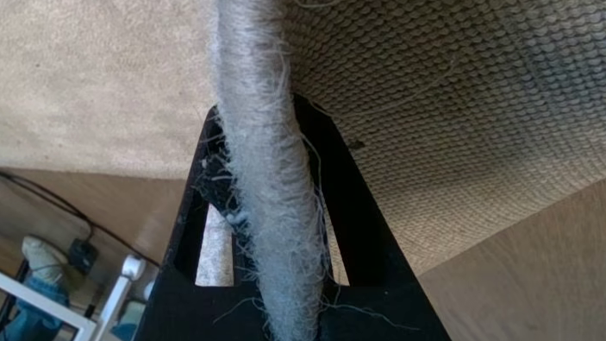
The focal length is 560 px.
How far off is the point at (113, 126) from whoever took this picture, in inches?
24.1 in.

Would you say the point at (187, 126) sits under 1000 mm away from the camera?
Yes.

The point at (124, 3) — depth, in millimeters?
408 mm.

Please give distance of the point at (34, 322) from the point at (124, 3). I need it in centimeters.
131.5 cm.

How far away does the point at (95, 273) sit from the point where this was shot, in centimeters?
140.5 cm.

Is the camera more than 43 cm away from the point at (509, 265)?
Yes.

